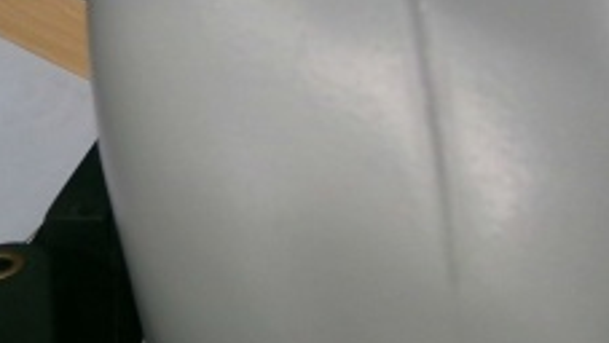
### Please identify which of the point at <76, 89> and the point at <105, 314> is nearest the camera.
The point at <105, 314>

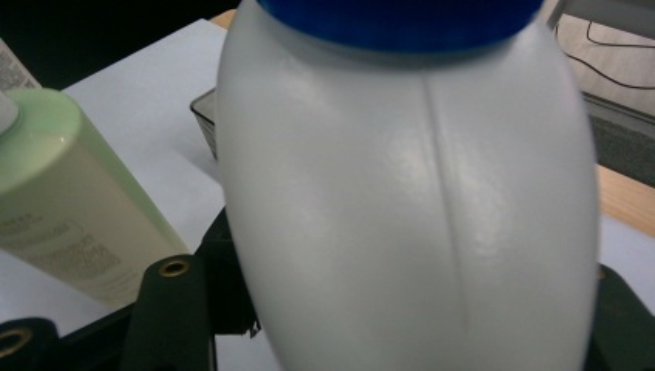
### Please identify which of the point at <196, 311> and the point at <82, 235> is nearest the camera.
The point at <196, 311>

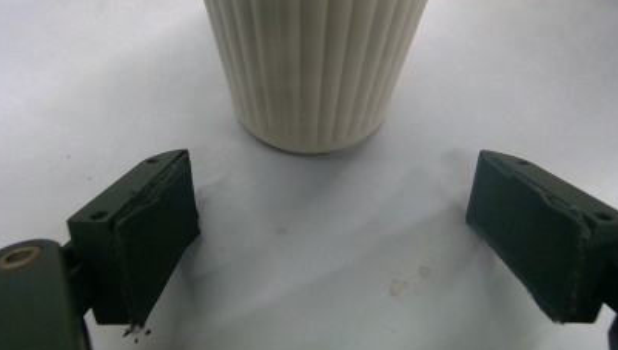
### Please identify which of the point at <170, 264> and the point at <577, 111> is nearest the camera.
The point at <170, 264>

